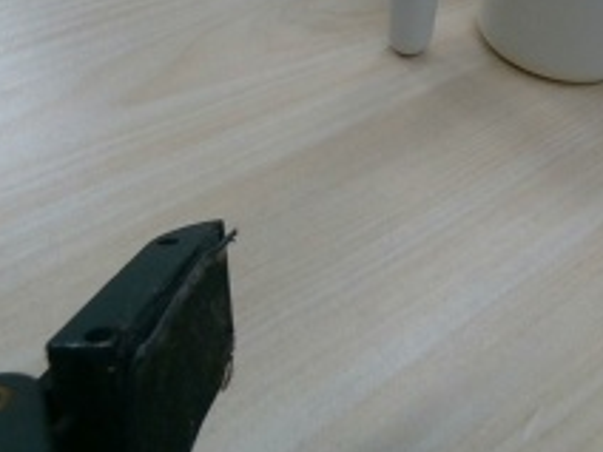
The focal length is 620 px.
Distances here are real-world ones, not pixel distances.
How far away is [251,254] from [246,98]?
6.8 cm

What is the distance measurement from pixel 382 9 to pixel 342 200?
11.0cm

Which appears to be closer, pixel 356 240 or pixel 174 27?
pixel 356 240

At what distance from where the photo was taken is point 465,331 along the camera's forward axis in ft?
0.527

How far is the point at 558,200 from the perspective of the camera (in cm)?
18.9

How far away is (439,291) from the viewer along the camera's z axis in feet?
0.554

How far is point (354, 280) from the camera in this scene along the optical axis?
0.564 ft

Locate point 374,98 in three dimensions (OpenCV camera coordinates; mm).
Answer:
(27, -46, 221)

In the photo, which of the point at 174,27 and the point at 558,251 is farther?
the point at 174,27

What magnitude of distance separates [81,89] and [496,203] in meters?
0.146

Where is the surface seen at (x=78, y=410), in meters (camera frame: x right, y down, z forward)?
(-0.022, 0.019, 0.067)

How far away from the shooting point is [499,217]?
185mm

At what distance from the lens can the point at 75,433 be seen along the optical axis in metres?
0.067

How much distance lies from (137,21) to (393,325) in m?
0.163

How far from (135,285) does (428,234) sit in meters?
0.119

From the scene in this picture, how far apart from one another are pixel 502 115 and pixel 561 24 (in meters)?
0.038

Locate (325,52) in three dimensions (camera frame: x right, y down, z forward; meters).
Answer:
(0.010, -0.067, 0.238)

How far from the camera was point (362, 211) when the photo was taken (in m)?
0.187

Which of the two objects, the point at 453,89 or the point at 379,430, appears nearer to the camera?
the point at 379,430

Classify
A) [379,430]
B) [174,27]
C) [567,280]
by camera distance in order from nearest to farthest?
[379,430]
[567,280]
[174,27]

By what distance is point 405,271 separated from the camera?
0.173m

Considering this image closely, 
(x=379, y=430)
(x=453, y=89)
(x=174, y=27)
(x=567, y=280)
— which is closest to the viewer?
(x=379, y=430)

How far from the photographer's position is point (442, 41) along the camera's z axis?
9.59 inches
